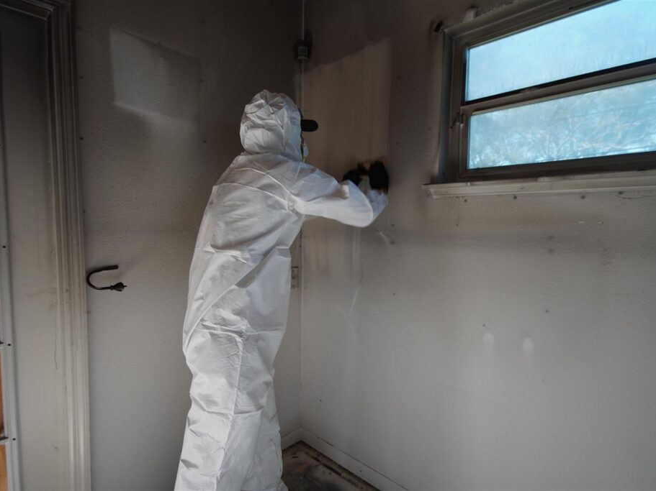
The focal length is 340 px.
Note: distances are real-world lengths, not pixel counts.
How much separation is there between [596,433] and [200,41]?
6.93 feet

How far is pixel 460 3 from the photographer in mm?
1256

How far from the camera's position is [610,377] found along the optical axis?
102cm

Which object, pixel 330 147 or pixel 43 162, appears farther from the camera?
pixel 330 147

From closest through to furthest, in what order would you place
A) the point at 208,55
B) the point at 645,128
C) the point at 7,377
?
the point at 645,128
the point at 7,377
the point at 208,55

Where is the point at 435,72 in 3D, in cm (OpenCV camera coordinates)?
(43, -70, 135)

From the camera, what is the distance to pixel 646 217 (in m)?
0.94

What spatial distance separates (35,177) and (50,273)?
34 cm

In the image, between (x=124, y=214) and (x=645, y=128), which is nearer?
(x=645, y=128)

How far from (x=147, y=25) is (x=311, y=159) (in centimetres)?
91

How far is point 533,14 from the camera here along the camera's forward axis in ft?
3.80

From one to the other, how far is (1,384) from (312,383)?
1.33 metres

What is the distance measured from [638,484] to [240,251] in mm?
1428

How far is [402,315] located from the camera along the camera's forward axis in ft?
4.91

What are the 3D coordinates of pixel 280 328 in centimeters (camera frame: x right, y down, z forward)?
(-19, 33, 133)

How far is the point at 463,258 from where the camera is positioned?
1.30 meters

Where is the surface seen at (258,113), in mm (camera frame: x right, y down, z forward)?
(-271, -516, 1313)

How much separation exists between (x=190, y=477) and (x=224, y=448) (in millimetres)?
165

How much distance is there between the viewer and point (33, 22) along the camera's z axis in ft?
3.77

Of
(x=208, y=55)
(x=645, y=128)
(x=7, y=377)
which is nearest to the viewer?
(x=645, y=128)

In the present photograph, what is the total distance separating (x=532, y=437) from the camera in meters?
1.17

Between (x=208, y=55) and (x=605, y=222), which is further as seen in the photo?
(x=208, y=55)

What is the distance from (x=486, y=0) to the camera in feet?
3.91
